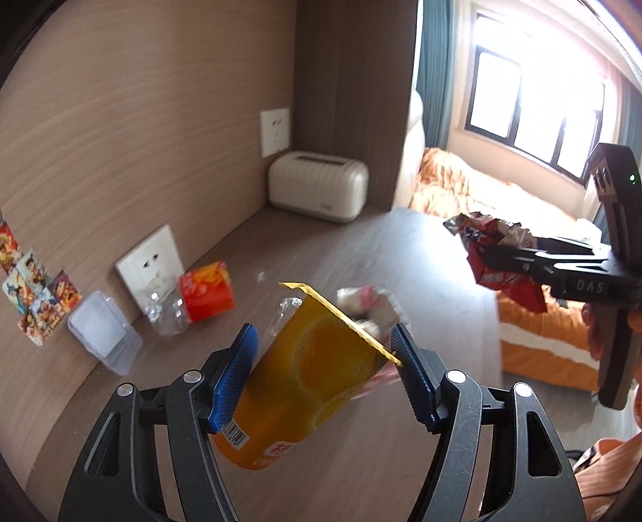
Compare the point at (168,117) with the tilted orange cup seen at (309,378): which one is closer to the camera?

The tilted orange cup seen at (309,378)

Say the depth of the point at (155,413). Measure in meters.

~0.057 meters

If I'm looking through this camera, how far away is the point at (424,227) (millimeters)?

~442 millimeters

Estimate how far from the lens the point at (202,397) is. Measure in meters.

~0.067 meters

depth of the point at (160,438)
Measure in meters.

~0.152 meters

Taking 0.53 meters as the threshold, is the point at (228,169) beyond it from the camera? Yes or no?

No

